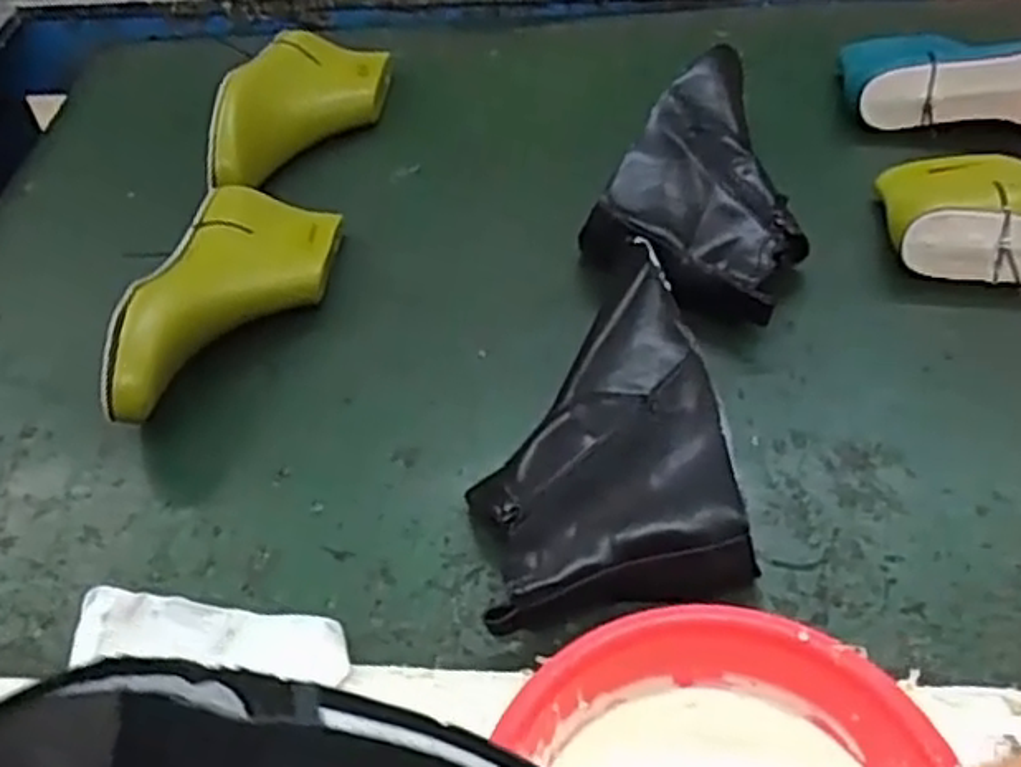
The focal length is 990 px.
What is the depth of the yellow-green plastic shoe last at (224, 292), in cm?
69.9
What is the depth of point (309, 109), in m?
0.821
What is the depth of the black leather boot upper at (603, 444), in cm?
57.5
